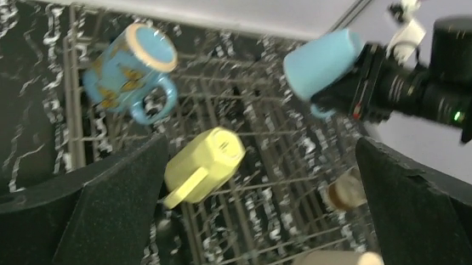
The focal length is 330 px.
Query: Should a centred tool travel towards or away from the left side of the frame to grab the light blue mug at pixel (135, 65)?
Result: Towards
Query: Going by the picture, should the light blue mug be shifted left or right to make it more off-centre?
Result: Left
